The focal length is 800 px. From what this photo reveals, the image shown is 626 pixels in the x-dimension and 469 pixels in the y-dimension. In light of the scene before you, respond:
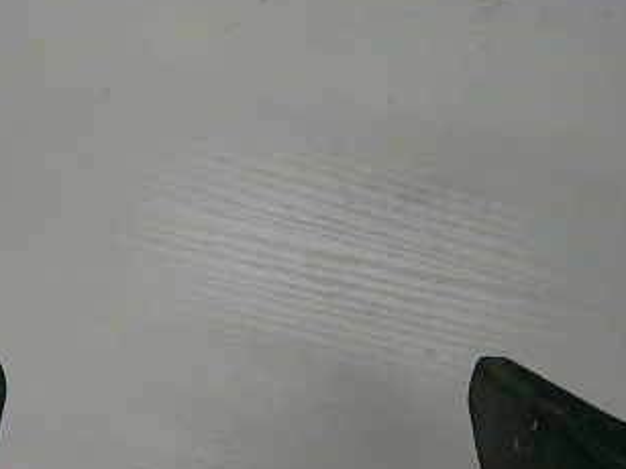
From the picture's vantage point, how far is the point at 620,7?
0.320m

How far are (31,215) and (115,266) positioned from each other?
0.137ft

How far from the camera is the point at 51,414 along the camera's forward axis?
311 mm

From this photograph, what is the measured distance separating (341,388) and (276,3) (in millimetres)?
156

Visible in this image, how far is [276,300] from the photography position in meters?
0.312

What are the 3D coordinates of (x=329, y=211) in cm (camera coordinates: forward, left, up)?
(31.5, -0.6, 0.9)

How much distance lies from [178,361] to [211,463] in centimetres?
4.2

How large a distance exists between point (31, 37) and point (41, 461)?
0.575 ft

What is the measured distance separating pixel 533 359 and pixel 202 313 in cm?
12.8

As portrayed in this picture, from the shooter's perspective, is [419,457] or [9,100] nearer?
[419,457]

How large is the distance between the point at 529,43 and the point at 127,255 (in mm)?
179

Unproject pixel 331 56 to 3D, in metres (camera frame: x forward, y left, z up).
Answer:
(0.323, -0.007, 0.071)

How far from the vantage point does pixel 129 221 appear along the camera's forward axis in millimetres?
319

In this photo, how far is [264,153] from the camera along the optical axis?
319 mm

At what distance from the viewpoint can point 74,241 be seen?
1.047ft

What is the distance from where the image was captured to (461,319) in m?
0.307

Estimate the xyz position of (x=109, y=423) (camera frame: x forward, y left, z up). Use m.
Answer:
(0.309, 0.081, -0.075)

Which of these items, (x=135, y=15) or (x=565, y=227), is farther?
(x=135, y=15)

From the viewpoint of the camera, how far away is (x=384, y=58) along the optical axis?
322 millimetres

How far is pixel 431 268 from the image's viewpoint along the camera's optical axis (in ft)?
1.018
